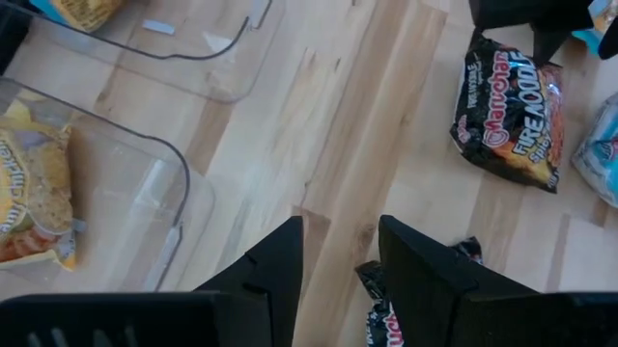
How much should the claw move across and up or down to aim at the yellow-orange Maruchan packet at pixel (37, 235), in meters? left: 0.230 meters / down: 0.073 meters
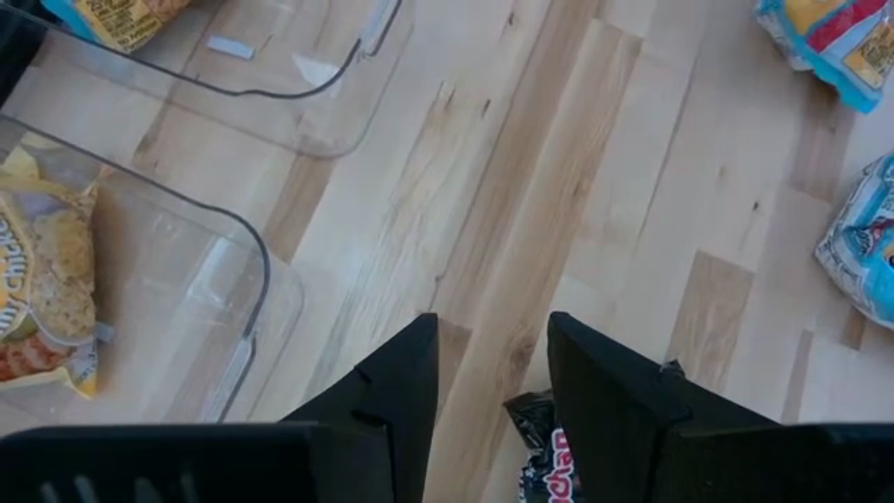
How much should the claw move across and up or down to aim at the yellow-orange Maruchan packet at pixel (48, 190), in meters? left: 0.251 meters / up: 0.001 meters
